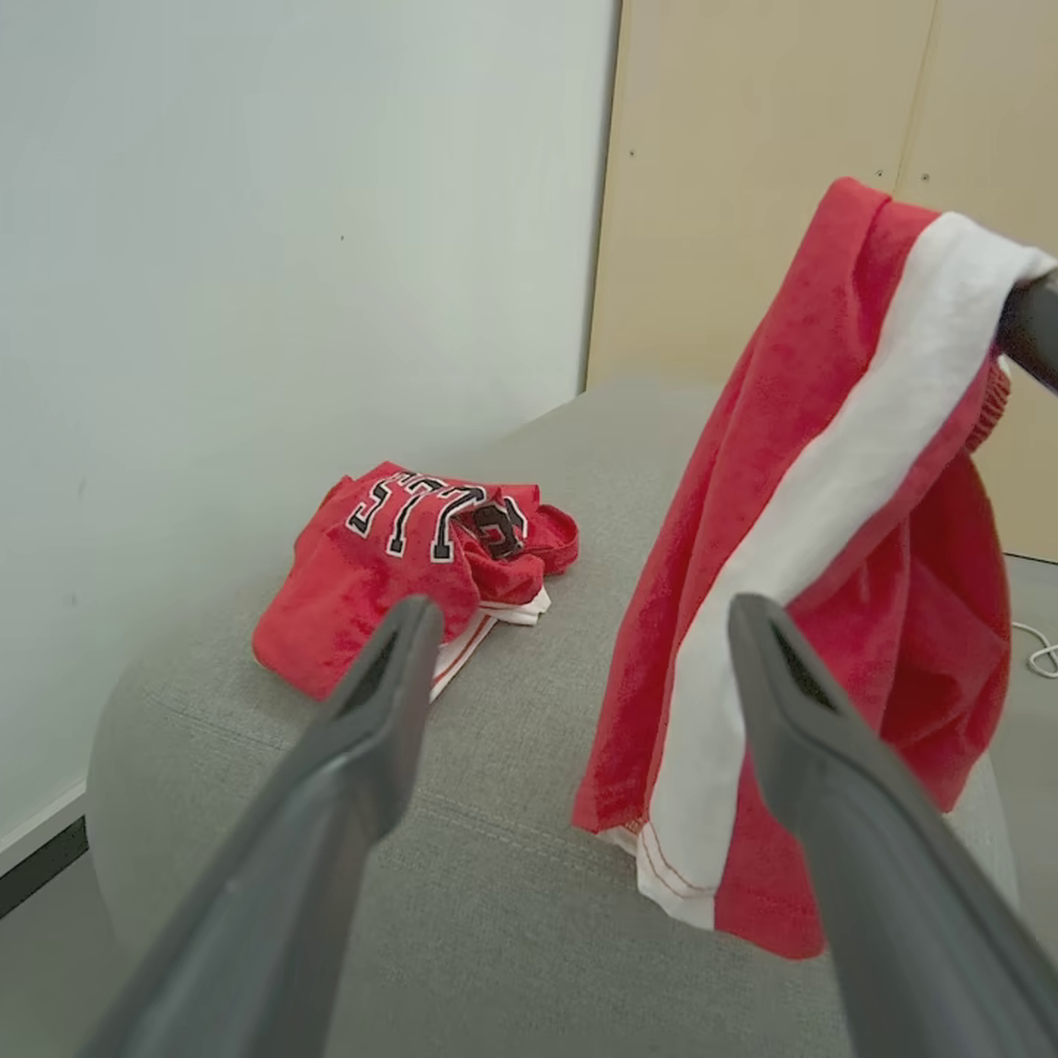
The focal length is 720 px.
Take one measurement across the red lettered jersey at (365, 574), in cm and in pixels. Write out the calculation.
True size ≈ 20.1 cm
Edges: (259, 621), (540, 497)
Size in pixels = √((540 − 259)² + (621 − 497)²) = 307 px
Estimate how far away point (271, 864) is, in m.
0.067
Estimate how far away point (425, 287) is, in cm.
101.6
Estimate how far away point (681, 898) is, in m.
0.225
